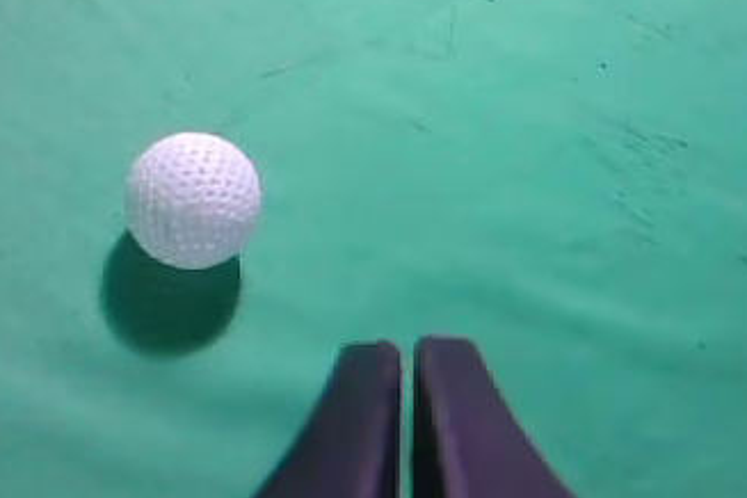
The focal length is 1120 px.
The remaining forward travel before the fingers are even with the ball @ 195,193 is 7.2 inches.
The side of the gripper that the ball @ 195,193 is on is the left.
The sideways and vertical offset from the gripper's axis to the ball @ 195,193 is 2.3 inches to the left and 2.2 inches down.
